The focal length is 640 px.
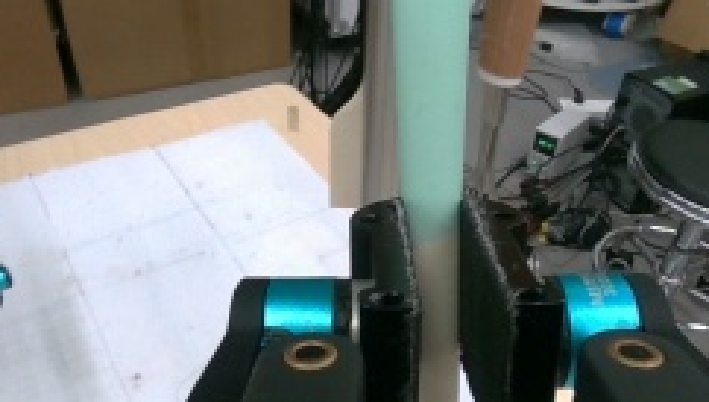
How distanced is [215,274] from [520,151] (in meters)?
1.605

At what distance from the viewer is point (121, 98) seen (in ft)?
7.060

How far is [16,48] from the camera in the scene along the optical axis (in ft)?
6.375

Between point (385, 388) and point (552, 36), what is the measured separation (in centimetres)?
293.8

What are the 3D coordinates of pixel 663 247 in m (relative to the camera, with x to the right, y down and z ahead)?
(0.733, 0.112, 1.487)

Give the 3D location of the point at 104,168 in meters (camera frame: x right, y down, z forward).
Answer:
(-0.264, -0.033, 0.679)

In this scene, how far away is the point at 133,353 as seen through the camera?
1.572 ft

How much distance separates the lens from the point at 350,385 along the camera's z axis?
0.063 m

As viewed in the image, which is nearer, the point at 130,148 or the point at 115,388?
the point at 115,388

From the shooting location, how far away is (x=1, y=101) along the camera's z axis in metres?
1.998

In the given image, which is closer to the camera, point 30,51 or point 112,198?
point 112,198

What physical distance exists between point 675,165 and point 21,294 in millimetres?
1063

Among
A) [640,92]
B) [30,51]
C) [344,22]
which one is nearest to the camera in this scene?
[640,92]

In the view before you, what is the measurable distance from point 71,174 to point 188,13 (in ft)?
5.229

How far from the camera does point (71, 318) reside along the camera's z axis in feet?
1.661

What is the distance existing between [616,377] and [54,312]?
527 millimetres

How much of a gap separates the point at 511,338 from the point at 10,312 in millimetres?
531

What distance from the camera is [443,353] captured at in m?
0.100

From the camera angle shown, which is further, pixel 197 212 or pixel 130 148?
pixel 130 148

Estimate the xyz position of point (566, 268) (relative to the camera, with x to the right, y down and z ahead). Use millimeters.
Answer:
(526, 168, 1560)

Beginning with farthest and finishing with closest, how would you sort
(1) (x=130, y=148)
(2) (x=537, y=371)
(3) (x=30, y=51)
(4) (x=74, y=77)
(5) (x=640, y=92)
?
(4) (x=74, y=77) → (3) (x=30, y=51) → (5) (x=640, y=92) → (1) (x=130, y=148) → (2) (x=537, y=371)

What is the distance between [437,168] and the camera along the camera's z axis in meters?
0.093

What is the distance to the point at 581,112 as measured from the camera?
196.3cm
